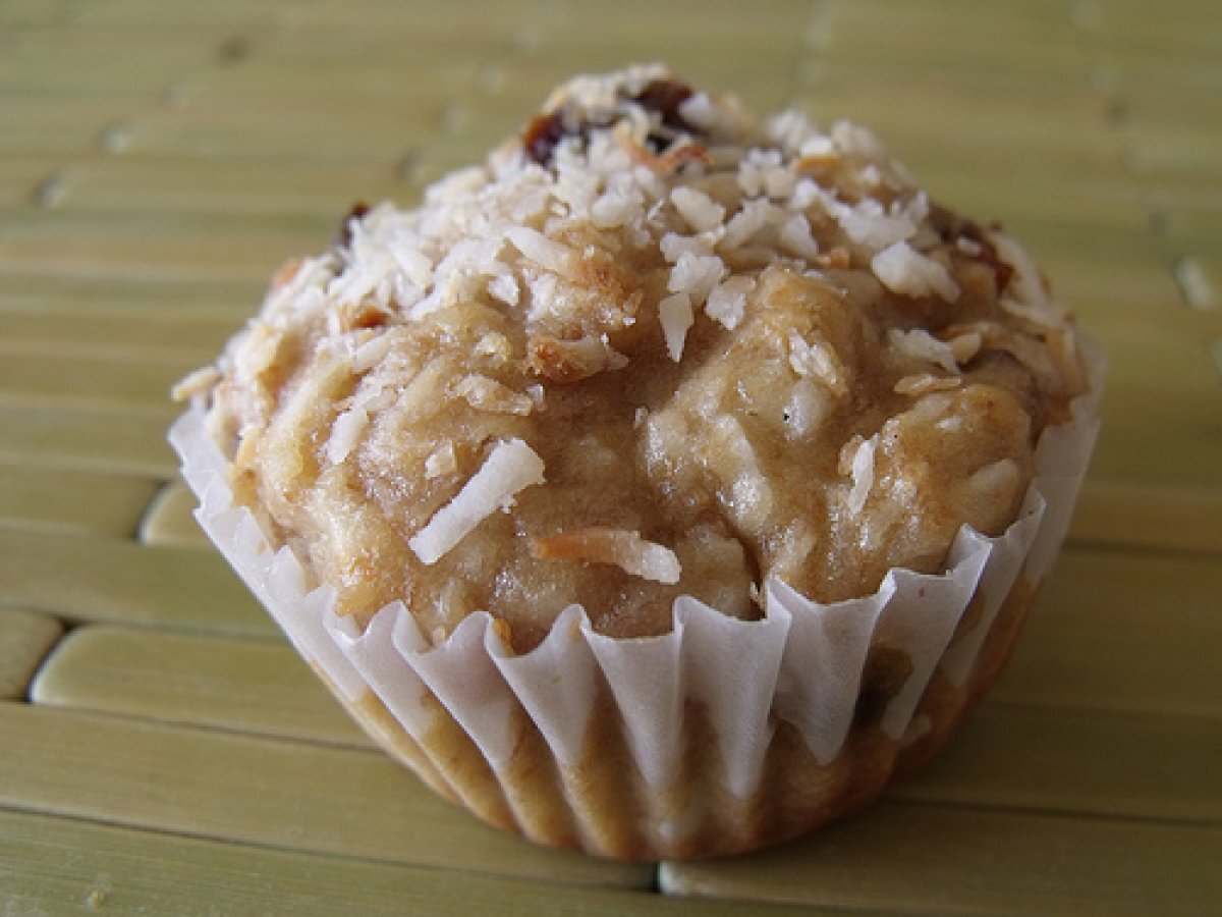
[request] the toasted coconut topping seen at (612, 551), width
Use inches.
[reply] Roughly 0.1 in.
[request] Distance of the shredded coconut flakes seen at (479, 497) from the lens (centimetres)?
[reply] Roughly 13.9 cm from the viewpoint.
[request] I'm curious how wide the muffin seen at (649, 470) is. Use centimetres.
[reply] I'd put it at 6.6 cm.
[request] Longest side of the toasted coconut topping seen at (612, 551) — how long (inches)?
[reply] About 0.4 in, I think.
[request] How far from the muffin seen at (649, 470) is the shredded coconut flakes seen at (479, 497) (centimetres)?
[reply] 1.3 cm or so.
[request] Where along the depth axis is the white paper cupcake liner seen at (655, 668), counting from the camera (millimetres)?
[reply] Its depth is about 139 mm.
